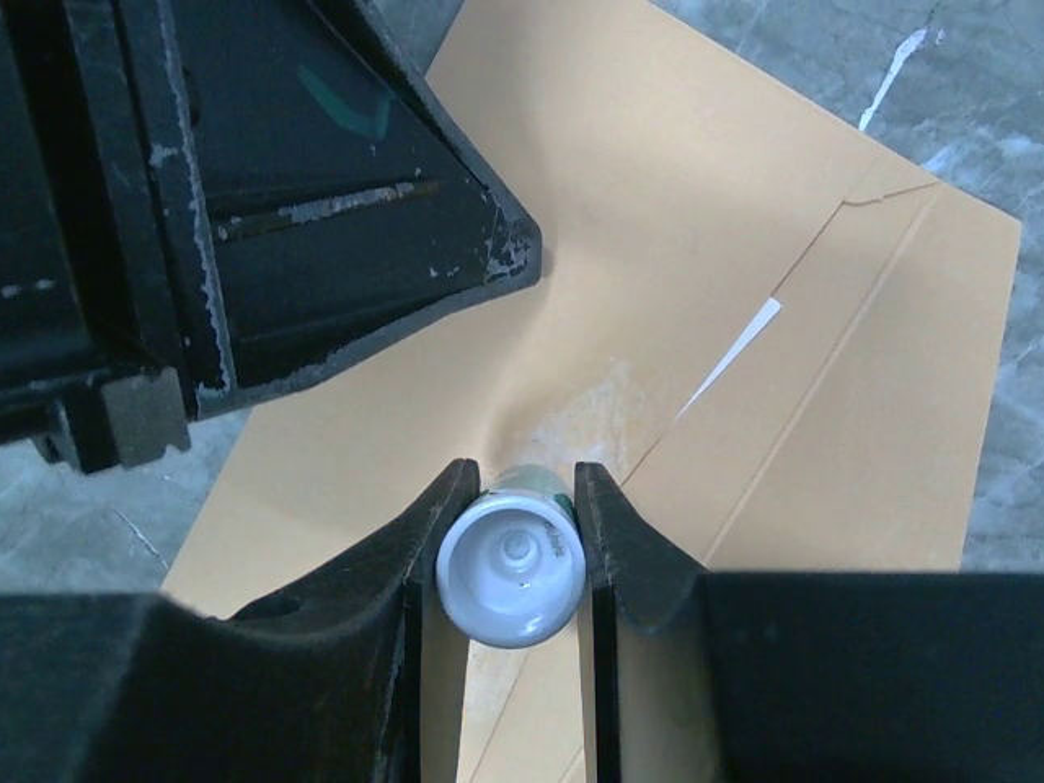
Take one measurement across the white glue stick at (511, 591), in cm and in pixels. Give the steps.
Real size ≈ 2.4 cm
Endpoints: (511, 488), (511, 648)
Size in pixels = 648 − 488 = 160 px
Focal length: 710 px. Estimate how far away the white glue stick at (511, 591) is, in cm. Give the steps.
Depth = focal length × real size ÷ size in pixels = 710 × 2.4 ÷ 160 = 10.7 cm
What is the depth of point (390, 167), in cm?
11.6
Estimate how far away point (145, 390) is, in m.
0.067
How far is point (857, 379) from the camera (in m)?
0.162
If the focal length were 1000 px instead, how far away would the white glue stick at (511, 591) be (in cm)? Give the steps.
Depth = focal length × real size ÷ size in pixels = 1000 × 2.4 ÷ 160 = 15.0 cm
